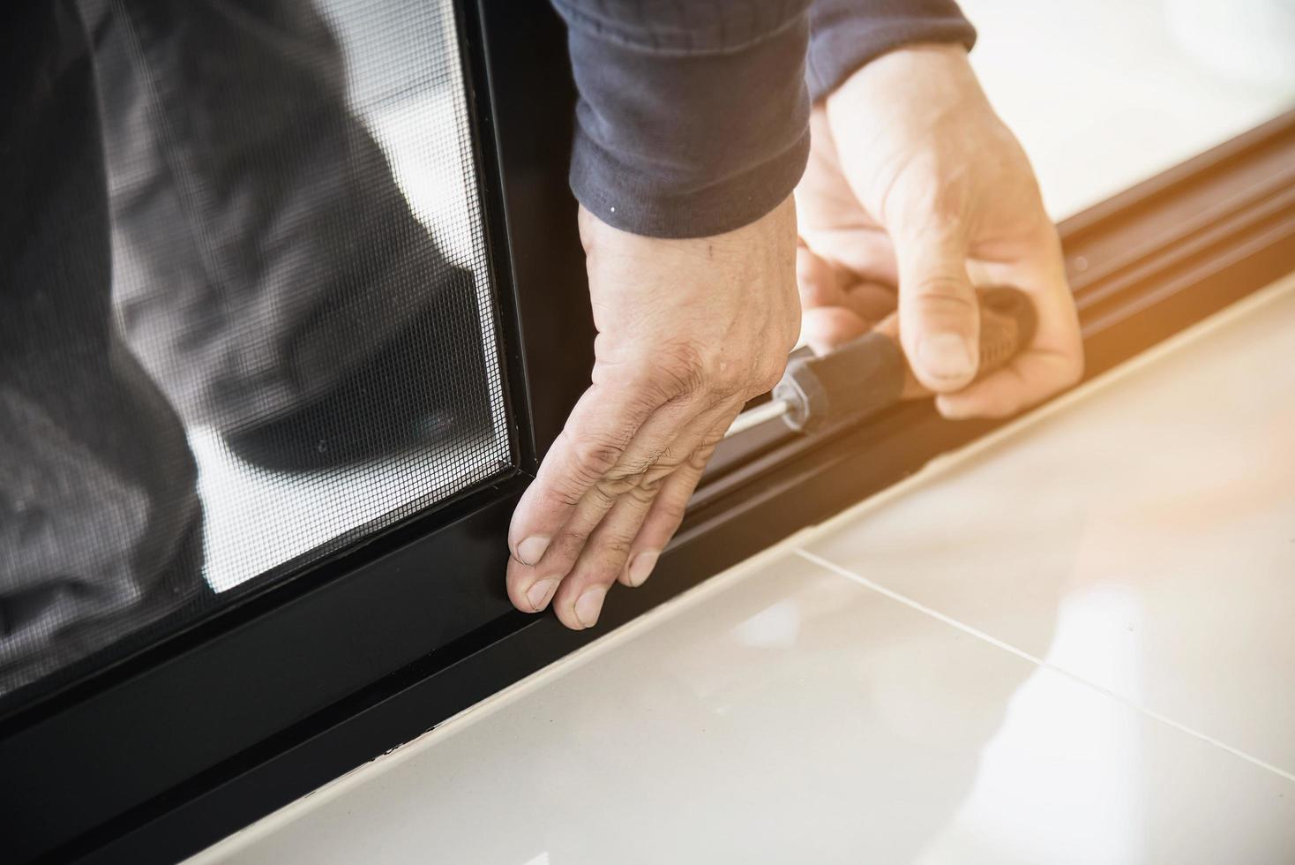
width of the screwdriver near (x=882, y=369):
28 millimetres
